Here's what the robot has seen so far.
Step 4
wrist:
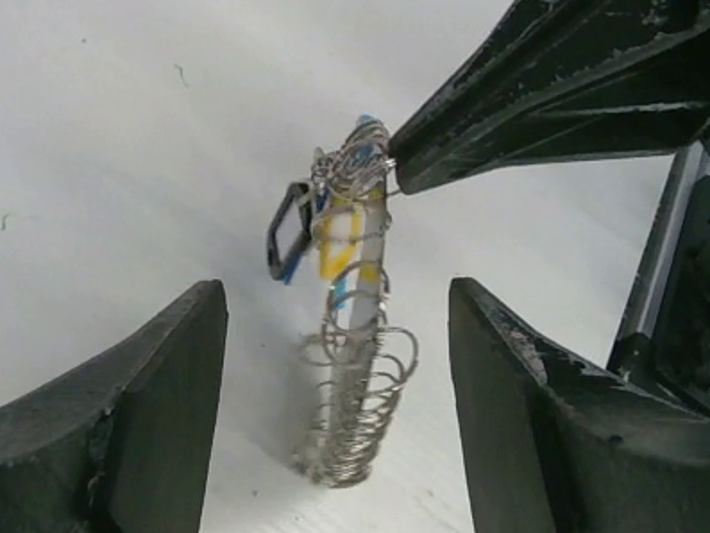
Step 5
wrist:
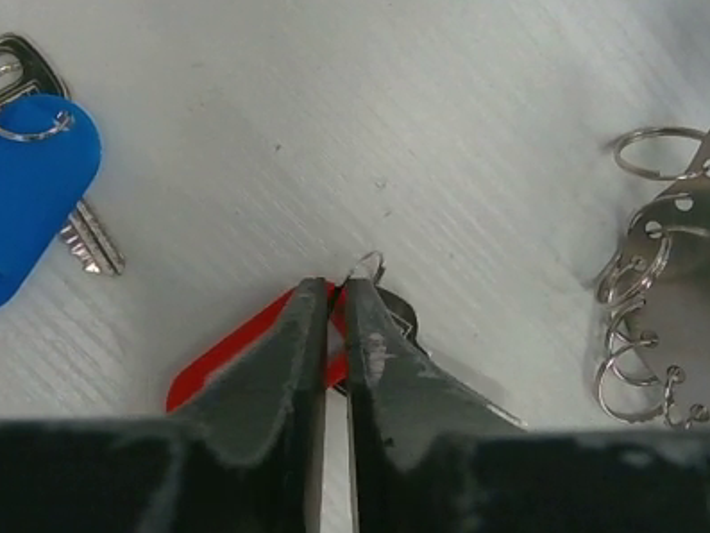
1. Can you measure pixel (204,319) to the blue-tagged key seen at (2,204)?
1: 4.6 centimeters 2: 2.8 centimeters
1
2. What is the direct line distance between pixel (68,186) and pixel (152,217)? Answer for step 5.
1.8 centimeters
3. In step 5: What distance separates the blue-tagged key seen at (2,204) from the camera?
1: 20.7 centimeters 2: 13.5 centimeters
2
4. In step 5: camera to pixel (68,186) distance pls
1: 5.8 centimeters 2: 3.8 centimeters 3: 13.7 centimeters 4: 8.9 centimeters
3
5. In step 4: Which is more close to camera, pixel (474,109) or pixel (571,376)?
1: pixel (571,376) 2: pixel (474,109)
1
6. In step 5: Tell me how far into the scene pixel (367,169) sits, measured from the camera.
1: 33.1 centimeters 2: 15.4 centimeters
2
